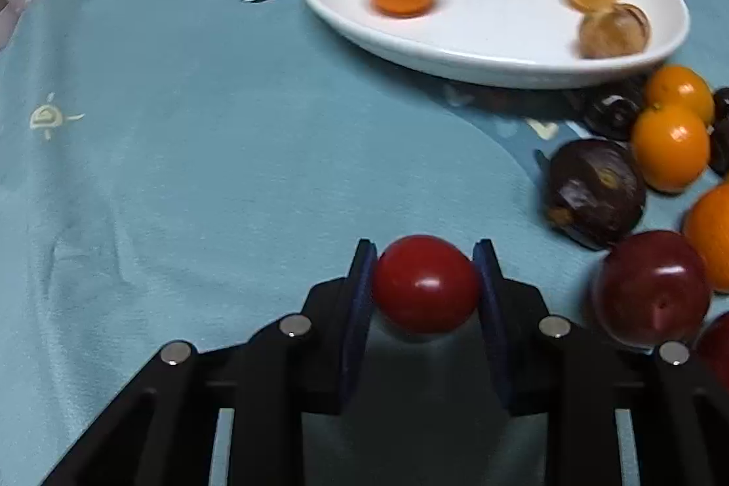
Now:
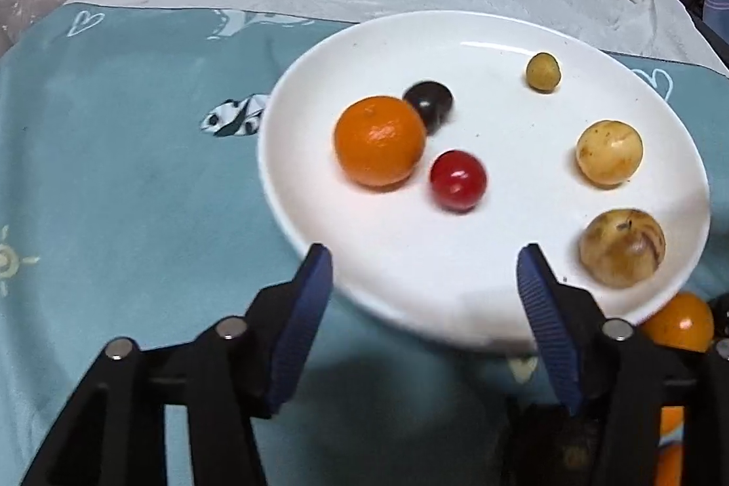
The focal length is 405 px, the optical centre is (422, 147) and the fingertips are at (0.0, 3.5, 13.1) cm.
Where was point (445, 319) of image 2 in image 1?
[475, 67]
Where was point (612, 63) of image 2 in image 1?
out of view
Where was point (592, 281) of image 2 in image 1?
[593, 58]
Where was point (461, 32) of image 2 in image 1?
out of view
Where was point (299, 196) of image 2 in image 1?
[339, 15]
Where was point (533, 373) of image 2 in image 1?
[555, 132]
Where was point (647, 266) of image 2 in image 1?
[636, 36]
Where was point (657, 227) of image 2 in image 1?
[639, 9]
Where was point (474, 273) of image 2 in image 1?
[493, 58]
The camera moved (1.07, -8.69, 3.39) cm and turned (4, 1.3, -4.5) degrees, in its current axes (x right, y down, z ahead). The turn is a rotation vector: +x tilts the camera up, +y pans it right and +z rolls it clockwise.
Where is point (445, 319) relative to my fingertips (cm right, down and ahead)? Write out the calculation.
Same point in image 1: (475, 67)
Lens distortion: small
Without the rotation = (475, 67) rotated by (-4, -1.3, 4.5) degrees = (470, 100)
Disparity in y = 100 - 319 = -219 px
Pixels from centre = 100 - 147 = -47 px
Depth = (focal length * move down - pixels from centre * move ahead) / disparity = (405 * (-8.69) - (-47) * 3.39) / (-219) = (-3519.45 - (-159.33)) / (-219) = -3360.12 / (-219) = 15.3 cm
Right of the camera ≈ 0.9 cm
Down from the camera ≈ 6.9 cm
Offset = (right, down, depth) - fingertips = (0.9, 6.9, 15.3) - (0.0, 3.5, 13.1) = (0.9, 3.4, 2.2) cm
If I closed now, would that point be between the fingertips? no
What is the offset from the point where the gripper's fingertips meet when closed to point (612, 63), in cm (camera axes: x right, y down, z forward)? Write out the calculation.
Same point in image 1: out of view, so can't triangulate
Depth ≈ 27.9 cm
Right of the camera ≈ 14.4 cm
Down from the camera ≈ -6.4 cm
Offset = (right, down, depth) - fingertips = (14.4, -6.4, 27.9) - (0.0, 3.5, 13.1) = (14.4, -9.9, 14.8) cm
If I closed now, would that point be between the fingertips? no
